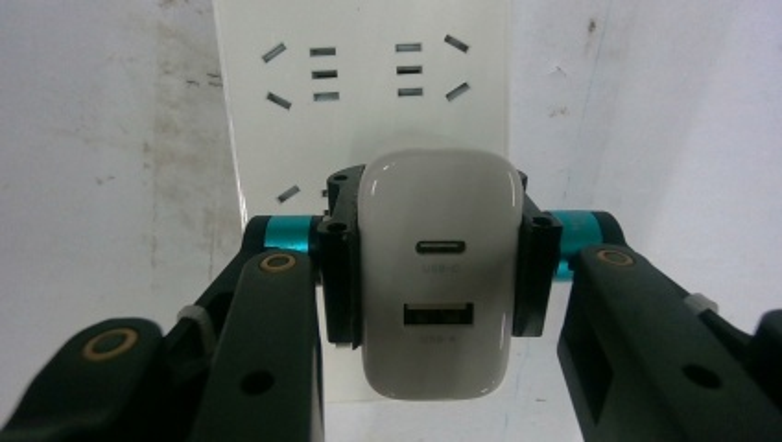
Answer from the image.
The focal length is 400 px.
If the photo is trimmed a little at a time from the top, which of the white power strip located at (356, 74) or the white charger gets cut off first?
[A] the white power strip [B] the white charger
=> [A] the white power strip
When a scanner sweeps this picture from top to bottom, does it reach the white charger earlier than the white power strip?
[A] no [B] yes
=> [A] no
